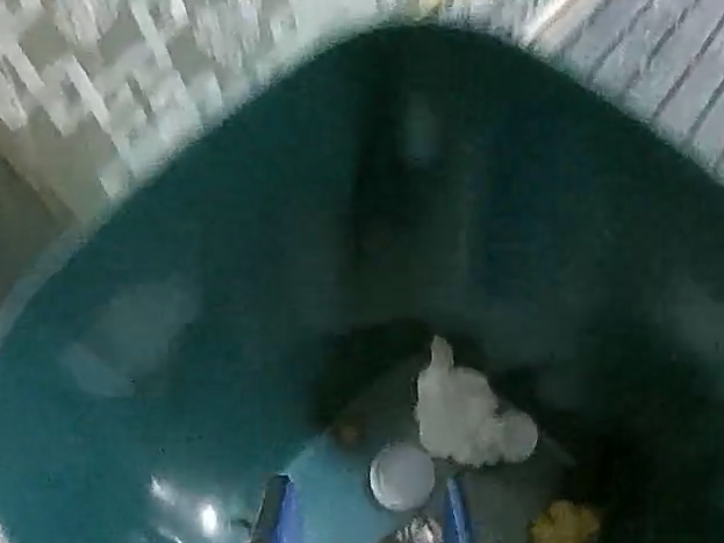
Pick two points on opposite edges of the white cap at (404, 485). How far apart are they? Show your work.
Real size: about 4.4 cm
Endpoints: (394, 443), (411, 510)
Size in pixels = sqrt((411 - 394)^2 + (510 - 443)^2) = 69 px
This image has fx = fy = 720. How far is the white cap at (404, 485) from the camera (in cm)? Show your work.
Distance = focal length * real size / size in pixels = 720 * 4.4 / 69 = 45.9 cm
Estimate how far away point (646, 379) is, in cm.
29.5
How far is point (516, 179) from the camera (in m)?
0.265
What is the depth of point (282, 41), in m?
0.339
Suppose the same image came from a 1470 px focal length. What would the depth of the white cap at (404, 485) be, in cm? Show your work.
Distance = focal length * real size / size in pixels = 1470 * 4.4 / 69 = 93.7 cm
